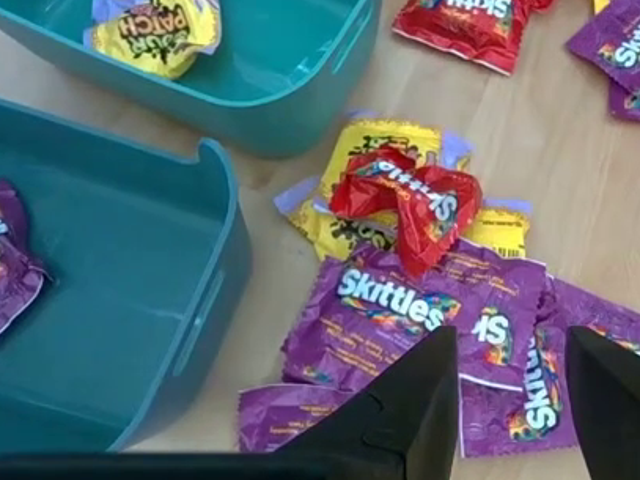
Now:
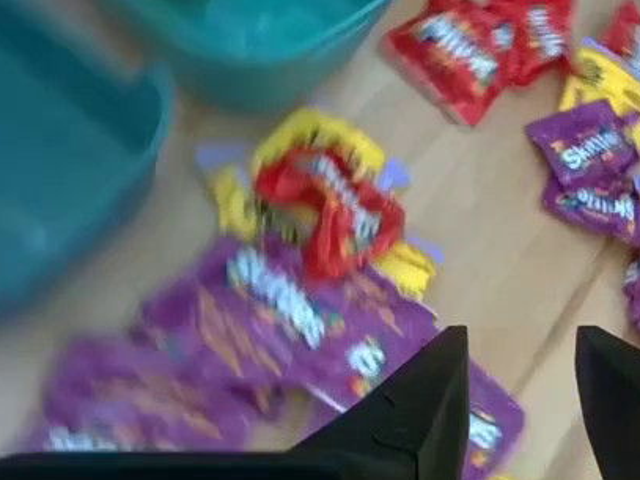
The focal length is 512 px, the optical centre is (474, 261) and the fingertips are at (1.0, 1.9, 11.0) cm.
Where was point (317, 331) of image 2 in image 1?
[436, 319]
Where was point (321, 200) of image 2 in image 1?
[394, 199]
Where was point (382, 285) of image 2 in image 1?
[481, 255]
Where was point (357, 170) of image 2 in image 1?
[418, 158]
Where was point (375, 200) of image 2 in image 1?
[443, 179]
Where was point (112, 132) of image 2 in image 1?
[194, 211]
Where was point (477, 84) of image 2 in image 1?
[500, 25]
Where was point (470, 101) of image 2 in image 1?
[500, 45]
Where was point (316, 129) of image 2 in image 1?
[367, 137]
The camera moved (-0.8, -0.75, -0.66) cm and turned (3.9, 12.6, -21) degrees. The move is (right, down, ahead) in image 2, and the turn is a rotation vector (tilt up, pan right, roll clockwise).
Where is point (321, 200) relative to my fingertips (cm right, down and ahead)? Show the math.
Same point in image 1: (394, 199)
Lens distortion: small
Corrected for the turn = (394, 199) rotated by (-3.9, -12.6, 21) degrees = (300, 184)
Disparity in x = 300 − 321 = -21 px
Pixels from centre = 300 − 474 = -174 px
Depth = (focal length × move right − pixels from centre × move ahead) / disparity = (512 × (-0.8) − (-174) × (-0.66)) / (-21) = (-409.6 − 114.84) / (-21) = -524.44 / (-21) = 25.0 cm
Right of the camera = (x − centre x) × depth / focal length = (321 − 474) × 25.0 / 512 = -7.5 cm
Down from the camera = (y − centre y) × depth / focal length = (200 − 261) × 25.0 / 512 = -3.0 cm
From the fingertips = (right, down, depth) − fingertips = (-7.5, -3.0, 25.0) − (1.0, 1.9, 11.0) = (-8.5, -4.9, 14.0) cm
Between the fingers? no
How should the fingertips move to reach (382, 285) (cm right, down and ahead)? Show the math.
Same point in image 1: (481, 255)
Lens distortion: small
Corrected for the turn = (481, 255) rotated by (-3.9, -12.6, 21) degrees = (365, 272)
Disparity in x = 365 − 382 = -17 px
Pixels from centre = 365 − 474 = -109 px
Depth = (focal length × move right − pixels from centre × move ahead) / disparity = (512 × (-0.8) − (-109) × (-0.66)) / (-17) = (-409.6 − 71.94) / (-17) = -481.54 / (-17) = 28.3 cm
Right of the camera = (x − centre x) × depth / focal length = (382 − 474) × 28.3 / 512 = -5.1 cm
Down from the camera = (y − centre y) × depth / focal length = (285 − 261) × 28.3 / 512 = 1.3 cm
From the fingertips = (right, down, depth) − fingertips = (-5.1, 1.3, 28.3) − (1.0, 1.9, 11.0) = (-6.1, -0.6, 17.3) cm
Between the fingers? no
